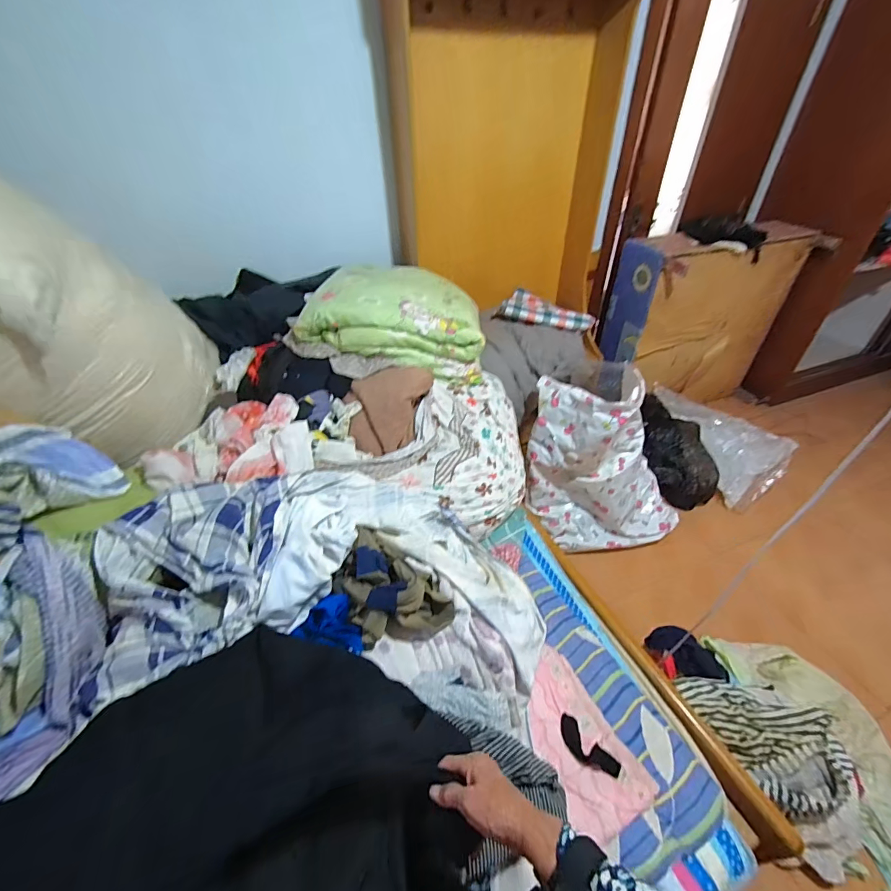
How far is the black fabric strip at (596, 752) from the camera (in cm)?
74.6
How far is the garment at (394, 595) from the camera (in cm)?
69.8
